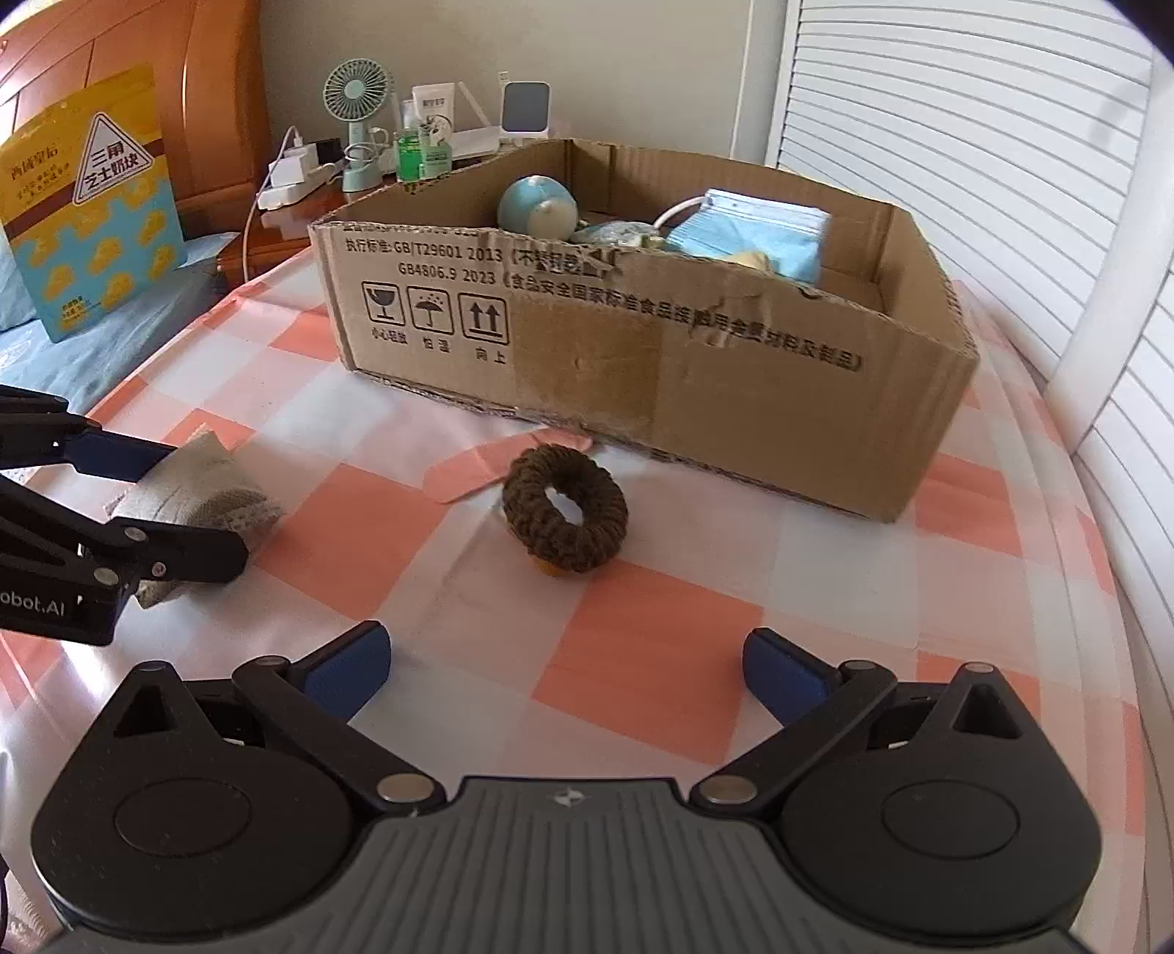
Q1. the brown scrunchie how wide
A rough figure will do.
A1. 4 cm

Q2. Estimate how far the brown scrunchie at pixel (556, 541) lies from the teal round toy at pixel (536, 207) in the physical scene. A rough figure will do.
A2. 22 cm

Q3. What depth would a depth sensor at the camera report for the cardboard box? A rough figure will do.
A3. 15 cm

